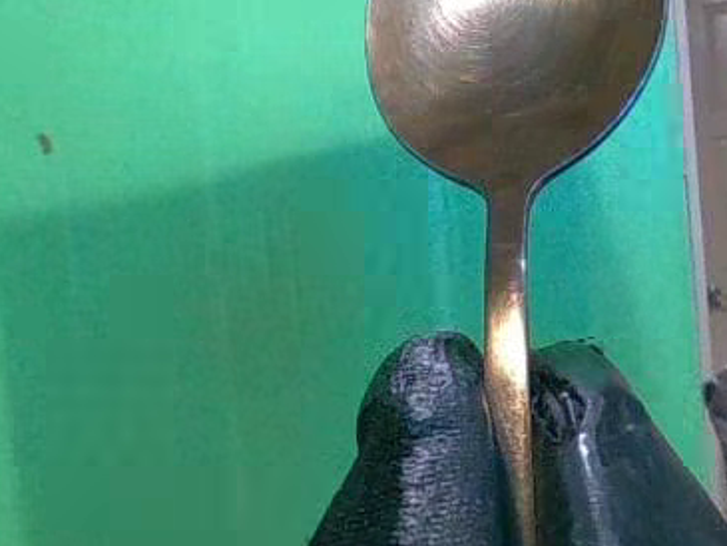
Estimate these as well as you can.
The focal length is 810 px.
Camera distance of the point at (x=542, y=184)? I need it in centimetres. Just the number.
11.2
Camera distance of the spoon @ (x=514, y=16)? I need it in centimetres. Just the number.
11.7
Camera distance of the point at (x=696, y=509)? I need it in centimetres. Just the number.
6.3
